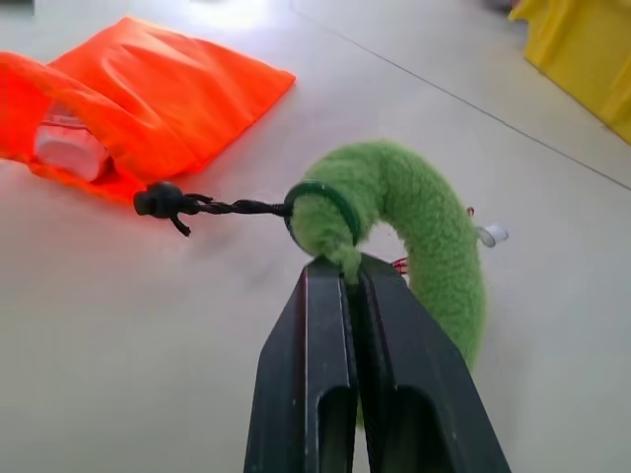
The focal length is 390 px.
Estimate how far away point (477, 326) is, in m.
0.102
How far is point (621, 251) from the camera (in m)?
0.199
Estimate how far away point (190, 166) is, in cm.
22.4
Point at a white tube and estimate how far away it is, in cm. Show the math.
Location: (68, 148)
Edge pixels: (41, 124), (100, 176)
Apparent size = √((100 - 41)² + (176 - 124)²) = 79 px
Actual size ≈ 4.4 cm
Depth = focal length × actual size / apparent size = 390 × 4.4 / 79 = 21.7 cm
